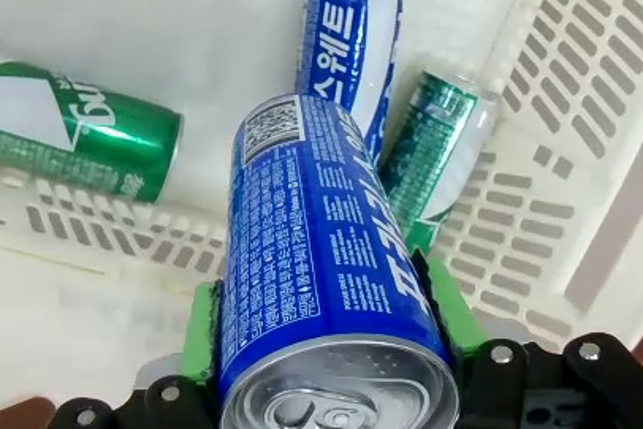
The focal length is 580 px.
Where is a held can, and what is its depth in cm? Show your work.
Pixel: (327, 252)
Edges: (220, 300), (417, 278)
Size in the image = sqrt((417 - 220)^2 + (300 - 278)^2) = 198 px
Physical size: about 4.6 cm
Depth = focal length * physical size / size in the image = 580 * 4.6 / 198 = 13.5 cm
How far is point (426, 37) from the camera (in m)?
0.343
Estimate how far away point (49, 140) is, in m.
0.260
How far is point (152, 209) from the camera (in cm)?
32.6
